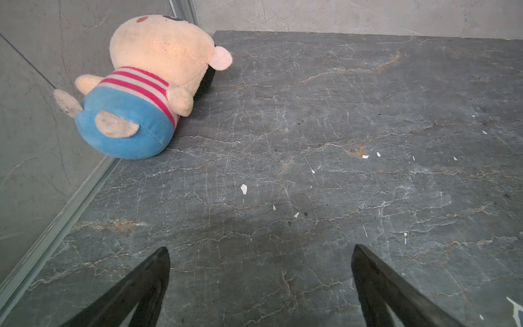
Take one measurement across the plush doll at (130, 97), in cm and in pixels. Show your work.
Physical size: about 16.0 cm
Edge pixels: (87, 141), (200, 29)
Apparent size = sqrt((200 - 87)^2 + (141 - 29)^2) = 159 px
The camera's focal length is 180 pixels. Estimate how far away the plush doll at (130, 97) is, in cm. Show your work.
Depth = focal length * physical size / apparent size = 180 * 16.0 / 159 = 18.1 cm
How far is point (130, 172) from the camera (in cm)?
20.0
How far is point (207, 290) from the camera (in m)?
0.14
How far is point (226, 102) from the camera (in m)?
0.26
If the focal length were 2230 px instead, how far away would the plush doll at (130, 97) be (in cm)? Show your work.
Depth = focal length * physical size / apparent size = 2230 * 16.0 / 159 = 224.4 cm
